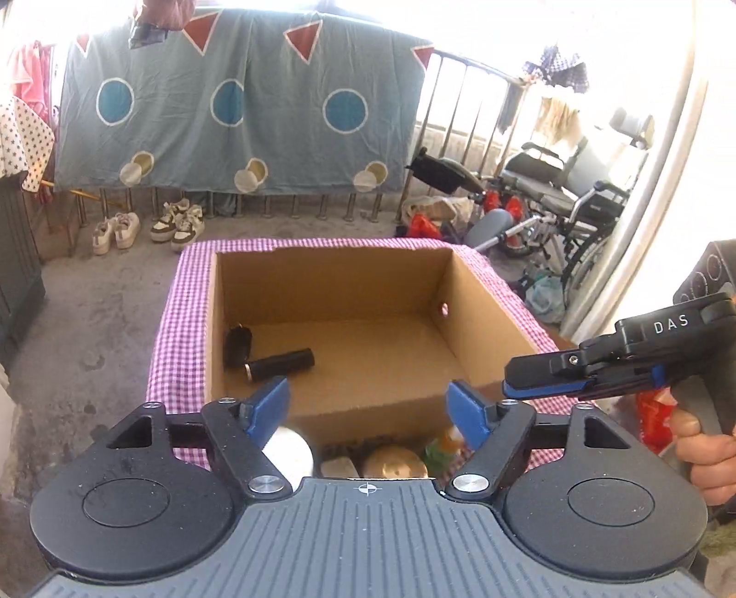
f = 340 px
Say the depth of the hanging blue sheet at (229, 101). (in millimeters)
The z-distance from the camera to the hanging blue sheet at (229, 101) is 1153 mm.
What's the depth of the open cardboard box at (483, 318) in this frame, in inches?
The estimated depth of the open cardboard box at (483, 318) from the camera is 15.1 in.
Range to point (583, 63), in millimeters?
Measured from the camera, point (583, 63) is 1019 mm away.
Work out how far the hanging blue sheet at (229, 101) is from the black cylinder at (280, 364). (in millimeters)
Taking depth into account, the hanging blue sheet at (229, 101) and the black cylinder at (280, 364) are 1289 mm apart.
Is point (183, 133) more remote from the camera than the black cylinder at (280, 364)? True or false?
true
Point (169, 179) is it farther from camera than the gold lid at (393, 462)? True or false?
true
